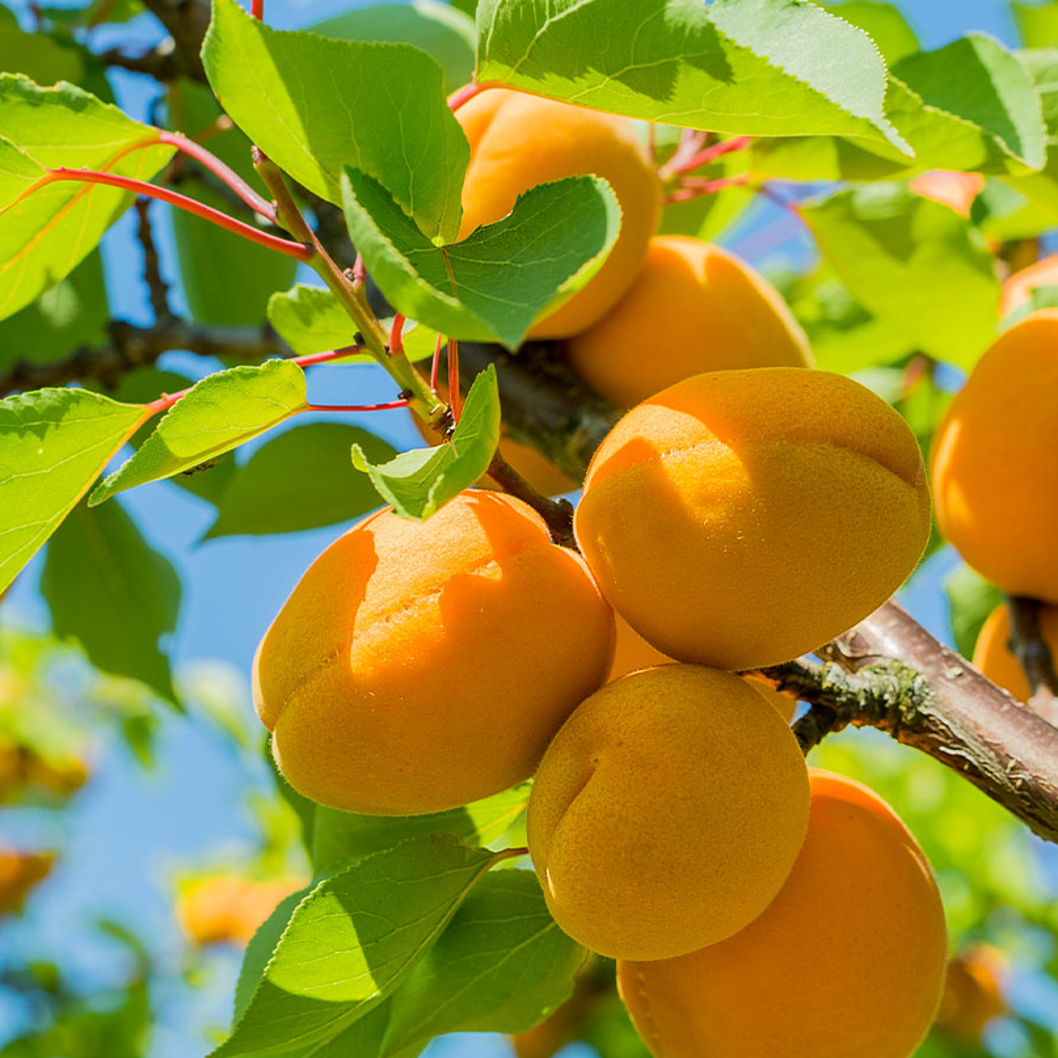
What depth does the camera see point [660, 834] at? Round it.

25 cm.

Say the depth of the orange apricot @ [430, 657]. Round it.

25 cm.

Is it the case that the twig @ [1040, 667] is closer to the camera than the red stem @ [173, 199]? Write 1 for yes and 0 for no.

0

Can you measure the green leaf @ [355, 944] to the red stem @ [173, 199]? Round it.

11 cm.

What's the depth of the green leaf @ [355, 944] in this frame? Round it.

27 cm.

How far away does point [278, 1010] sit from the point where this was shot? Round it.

27 cm.

